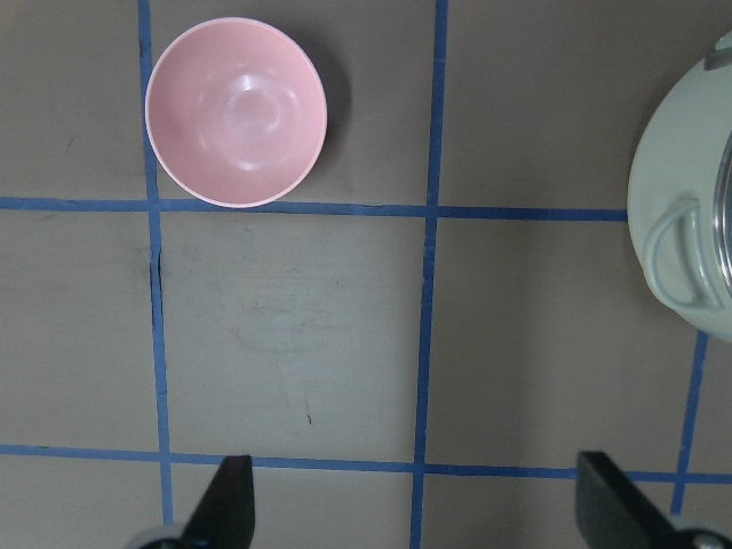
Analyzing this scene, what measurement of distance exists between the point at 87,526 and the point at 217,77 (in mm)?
448

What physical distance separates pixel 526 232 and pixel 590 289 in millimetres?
76

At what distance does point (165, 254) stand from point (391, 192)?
0.686 feet

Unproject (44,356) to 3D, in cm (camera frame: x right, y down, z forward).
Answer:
(-30.6, 7.7, 49.3)

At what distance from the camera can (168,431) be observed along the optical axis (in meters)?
0.500

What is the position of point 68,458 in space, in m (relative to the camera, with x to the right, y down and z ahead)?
(-0.293, 0.178, 0.509)

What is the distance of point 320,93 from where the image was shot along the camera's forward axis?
0.400m

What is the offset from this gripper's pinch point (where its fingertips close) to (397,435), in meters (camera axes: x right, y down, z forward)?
(0.013, 0.091, 0.330)

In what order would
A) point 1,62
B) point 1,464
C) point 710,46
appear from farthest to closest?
point 1,464 → point 1,62 → point 710,46

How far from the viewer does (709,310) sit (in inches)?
14.54

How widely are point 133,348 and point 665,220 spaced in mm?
454

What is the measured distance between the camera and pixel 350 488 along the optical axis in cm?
50.1

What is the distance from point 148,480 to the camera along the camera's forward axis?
0.509 meters

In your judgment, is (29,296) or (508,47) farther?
(29,296)

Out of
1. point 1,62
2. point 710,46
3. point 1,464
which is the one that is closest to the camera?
point 710,46

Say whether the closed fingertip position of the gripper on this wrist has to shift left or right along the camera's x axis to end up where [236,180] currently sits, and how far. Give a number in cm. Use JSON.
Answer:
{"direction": "left", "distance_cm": 12.4}

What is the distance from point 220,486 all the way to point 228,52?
1.226 ft

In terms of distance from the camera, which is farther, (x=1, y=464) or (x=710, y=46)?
(x=1, y=464)

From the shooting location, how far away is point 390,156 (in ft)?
1.477

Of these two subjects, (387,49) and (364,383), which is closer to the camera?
(387,49)

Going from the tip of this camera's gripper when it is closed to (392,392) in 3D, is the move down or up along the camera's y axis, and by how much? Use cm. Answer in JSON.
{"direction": "down", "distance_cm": 5.1}

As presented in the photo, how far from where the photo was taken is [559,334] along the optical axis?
46.8cm

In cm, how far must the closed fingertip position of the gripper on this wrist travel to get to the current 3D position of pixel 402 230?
31.5

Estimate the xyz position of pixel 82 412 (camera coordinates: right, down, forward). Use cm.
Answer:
(-27.3, 13.2, 50.1)

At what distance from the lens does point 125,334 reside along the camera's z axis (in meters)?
0.486

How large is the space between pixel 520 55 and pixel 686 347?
0.290 m

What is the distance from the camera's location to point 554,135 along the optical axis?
0.441 metres
